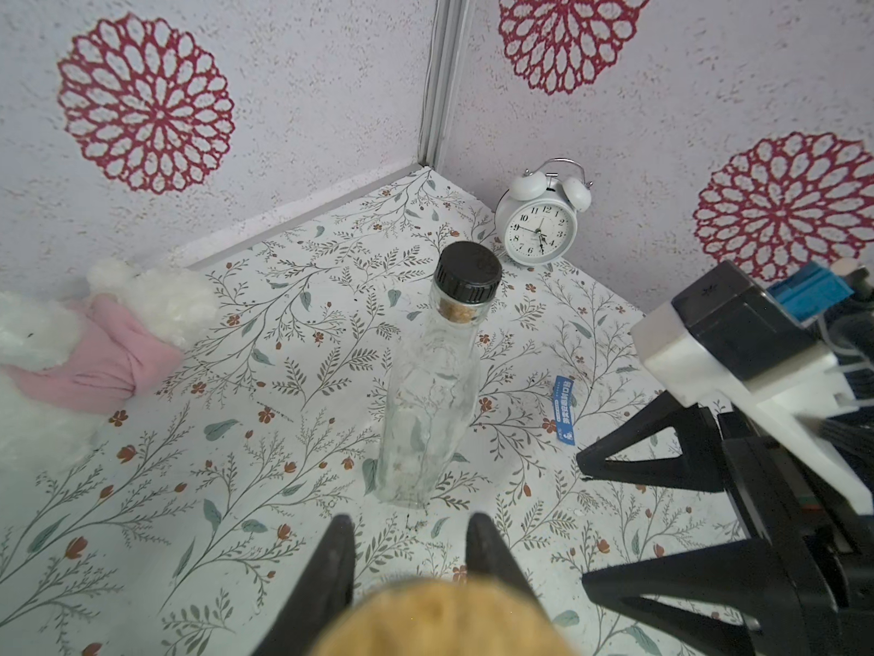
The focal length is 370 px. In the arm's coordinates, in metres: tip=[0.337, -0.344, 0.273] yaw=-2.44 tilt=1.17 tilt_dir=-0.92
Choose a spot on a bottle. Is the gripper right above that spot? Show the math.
Bottle: pixel (432, 390)
Going straight down, the gripper lands at: (379, 613)
Offset right in the picture ≈ 0.018 m
Offset up in the picture ≈ 0.085 m
Picture right, in the arm's axes = (cos(yaw), sin(yaw)) = (cos(-2.44), sin(-2.44)) = (-0.764, -0.645)
Picture up, in the arm's axes = (-sin(yaw), cos(yaw)) = (0.645, -0.764)
Move = offset right × picture right + offset up × picture up = 0.018 × (-0.764, -0.645) + 0.085 × (0.645, -0.764) = (0.041, -0.077) m
New position = tip + move = (0.337, -0.344) + (0.041, -0.077) = (0.378, -0.421) m
Length of the move = √(0.041² + (-0.077)²) = 0.087 m
Lined up (within 0.02 m)? 0.087 ≥ 0.02, so no
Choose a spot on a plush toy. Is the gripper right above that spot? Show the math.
Plush toy: pixel (13, 408)
Going straight down, the gripper lands at: (379, 613)
Offset right in the picture ≈ -0.279 m
Offset up in the picture ≈ 0.106 m
Picture right, in the arm's axes = (cos(yaw), sin(yaw)) = (cos(-2.44), sin(-2.44)) = (-0.764, -0.645)
Picture up, in the arm's axes = (-sin(yaw), cos(yaw)) = (0.645, -0.764)
Move = offset right × picture right + offset up × picture up = -0.279 × (-0.764, -0.645) + 0.106 × (0.645, -0.764) = (0.282, 0.099) m
New position = tip + move = (0.337, -0.344) + (0.282, 0.099) = (0.619, -0.245) m
Length of the move = √(0.282² + 0.099²) = 0.299 m
Lined up (within 0.02 m)? 0.299 ≥ 0.02, so no
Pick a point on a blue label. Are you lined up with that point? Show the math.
Blue label: pixel (564, 386)
Going straight down, the gripper lands at: (379, 613)
Offset right in the picture ≈ 0.208 m
Offset up in the picture ≈ 0.205 m
Picture right, in the arm's axes = (cos(yaw), sin(yaw)) = (cos(-2.44), sin(-2.44)) = (-0.764, -0.645)
Picture up, in the arm's axes = (-sin(yaw), cos(yaw)) = (0.645, -0.764)
Move = offset right × picture right + offset up × picture up = 0.208 × (-0.764, -0.645) + 0.205 × (0.645, -0.764) = (-0.027, -0.291) m
New position = tip + move = (0.337, -0.344) + (-0.027, -0.291) = (0.310, -0.635) m
Length of the move = √((-0.027)² + (-0.291)²) = 0.292 m
Lined up (within 0.02 m)? 0.292 ≥ 0.02, so no
